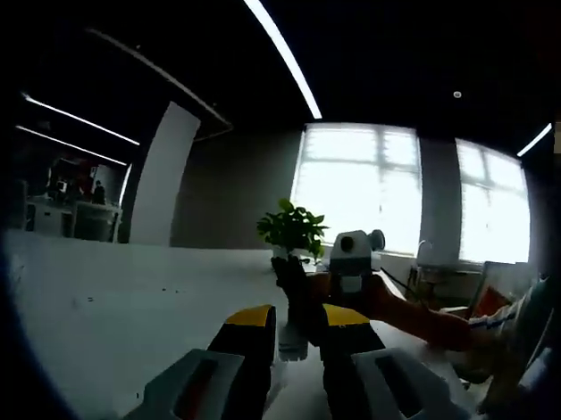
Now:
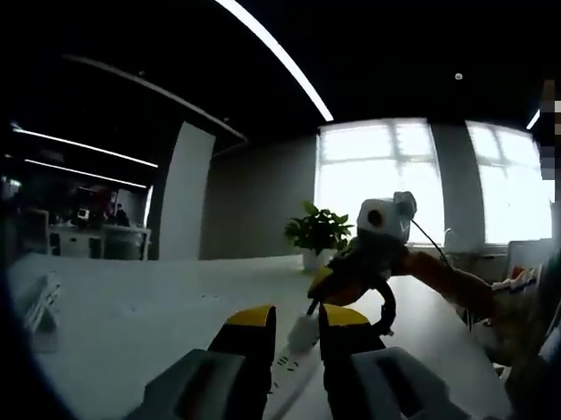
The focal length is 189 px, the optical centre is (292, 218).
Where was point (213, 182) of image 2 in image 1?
[192, 166]
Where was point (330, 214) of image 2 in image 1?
[305, 212]
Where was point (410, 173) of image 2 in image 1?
[391, 181]
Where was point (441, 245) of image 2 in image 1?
[414, 256]
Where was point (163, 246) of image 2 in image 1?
[134, 228]
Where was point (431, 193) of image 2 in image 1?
[410, 204]
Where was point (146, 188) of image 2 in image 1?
[125, 166]
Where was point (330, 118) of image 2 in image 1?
[319, 116]
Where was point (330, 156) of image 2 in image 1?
[313, 154]
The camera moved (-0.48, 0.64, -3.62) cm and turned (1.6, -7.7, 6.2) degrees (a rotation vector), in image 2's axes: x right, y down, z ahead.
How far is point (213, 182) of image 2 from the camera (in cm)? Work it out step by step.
Match in image 1: (192, 166)
Lens distortion: too large to triangulate
Depth ≈ 377.5 cm
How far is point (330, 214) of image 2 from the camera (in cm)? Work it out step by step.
Match in image 1: (305, 212)
Lens distortion: small
Without the rotation = (305, 212) rotated by (-1.6, 7.7, -6.2) degrees = (330, 214)
Disparity in x = 330 - 330 = 0 px, too small to triangulate
Depth ≈ 100.3 cm
